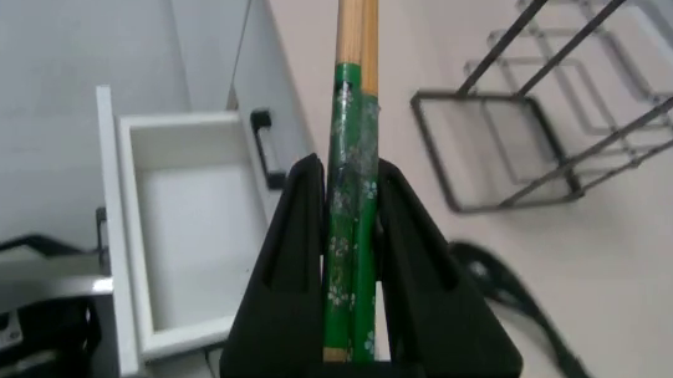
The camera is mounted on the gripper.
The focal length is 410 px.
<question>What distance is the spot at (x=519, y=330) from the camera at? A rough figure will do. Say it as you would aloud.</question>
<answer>three hundred fifteen millimetres</answer>
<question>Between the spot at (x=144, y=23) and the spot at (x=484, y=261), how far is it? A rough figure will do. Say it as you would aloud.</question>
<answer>one thousand three hundred five millimetres</answer>
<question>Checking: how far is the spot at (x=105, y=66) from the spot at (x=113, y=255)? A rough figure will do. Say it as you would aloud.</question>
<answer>eight hundred ninety-eight millimetres</answer>
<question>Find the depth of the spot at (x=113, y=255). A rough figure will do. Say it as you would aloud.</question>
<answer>four hundred seventy-seven millimetres</answer>
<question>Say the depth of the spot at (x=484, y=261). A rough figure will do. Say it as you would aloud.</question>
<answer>three hundred four millimetres</answer>
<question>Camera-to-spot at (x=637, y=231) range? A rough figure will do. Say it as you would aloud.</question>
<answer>four hundred fifteen millimetres</answer>
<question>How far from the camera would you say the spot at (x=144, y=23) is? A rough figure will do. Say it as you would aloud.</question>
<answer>one thousand two hundred thirty-four millimetres</answer>
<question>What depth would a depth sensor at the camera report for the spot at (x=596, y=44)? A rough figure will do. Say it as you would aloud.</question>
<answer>five hundred forty-eight millimetres</answer>
